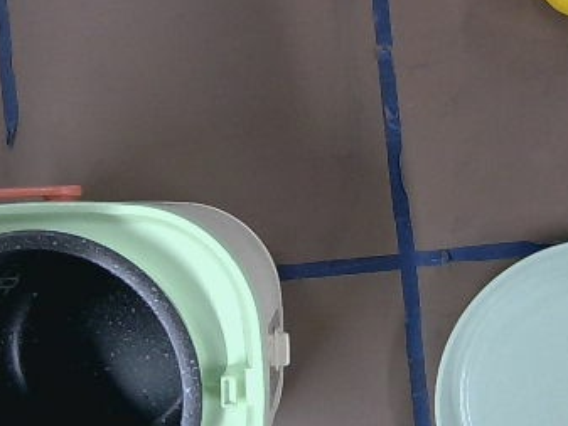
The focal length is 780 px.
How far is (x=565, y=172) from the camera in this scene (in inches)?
18.73

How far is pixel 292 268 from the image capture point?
0.497m

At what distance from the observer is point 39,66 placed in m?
0.509

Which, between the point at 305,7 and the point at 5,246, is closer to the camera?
the point at 5,246

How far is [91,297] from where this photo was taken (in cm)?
43.9

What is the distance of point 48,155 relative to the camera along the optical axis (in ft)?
1.676

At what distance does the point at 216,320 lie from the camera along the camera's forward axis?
0.328m

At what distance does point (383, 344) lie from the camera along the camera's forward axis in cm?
49.3

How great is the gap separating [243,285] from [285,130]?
7.06 inches

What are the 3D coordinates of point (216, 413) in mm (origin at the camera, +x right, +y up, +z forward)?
(-29, -86, 334)

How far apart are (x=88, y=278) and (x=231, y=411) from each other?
0.457ft

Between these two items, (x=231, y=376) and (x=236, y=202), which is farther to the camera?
(x=236, y=202)

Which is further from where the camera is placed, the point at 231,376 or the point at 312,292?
the point at 312,292

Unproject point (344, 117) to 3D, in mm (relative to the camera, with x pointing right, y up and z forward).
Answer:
(38, 60, 489)

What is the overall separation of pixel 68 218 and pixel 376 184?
21.7 cm

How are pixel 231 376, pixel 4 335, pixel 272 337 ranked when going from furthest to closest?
pixel 4 335
pixel 272 337
pixel 231 376

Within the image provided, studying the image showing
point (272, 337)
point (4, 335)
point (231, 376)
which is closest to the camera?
point (231, 376)

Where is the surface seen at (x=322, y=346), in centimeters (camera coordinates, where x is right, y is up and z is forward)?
(2.5, -8.5, 49.6)

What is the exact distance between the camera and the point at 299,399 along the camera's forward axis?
499 mm

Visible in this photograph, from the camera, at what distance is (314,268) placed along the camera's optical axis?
0.495 metres

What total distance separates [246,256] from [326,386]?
157 millimetres

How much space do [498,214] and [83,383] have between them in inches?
10.58

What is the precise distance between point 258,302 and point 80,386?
160 mm
